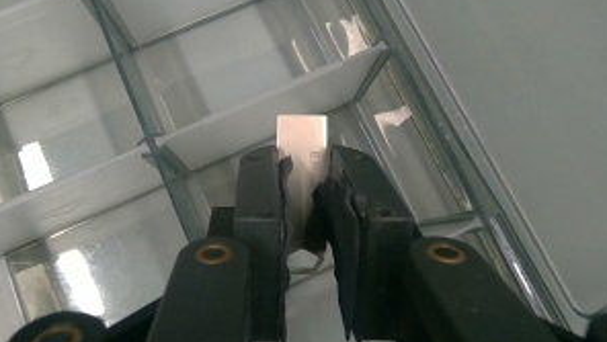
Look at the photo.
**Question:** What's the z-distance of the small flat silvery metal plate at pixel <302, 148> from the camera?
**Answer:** 10.3 centimeters.

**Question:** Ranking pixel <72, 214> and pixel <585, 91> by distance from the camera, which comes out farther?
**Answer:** Pixel <585, 91>.

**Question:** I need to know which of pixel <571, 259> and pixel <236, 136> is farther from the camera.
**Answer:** Pixel <571, 259>.

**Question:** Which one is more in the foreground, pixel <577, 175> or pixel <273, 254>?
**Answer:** Pixel <273, 254>.

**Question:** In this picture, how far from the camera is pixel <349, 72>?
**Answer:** 11.8 centimeters.

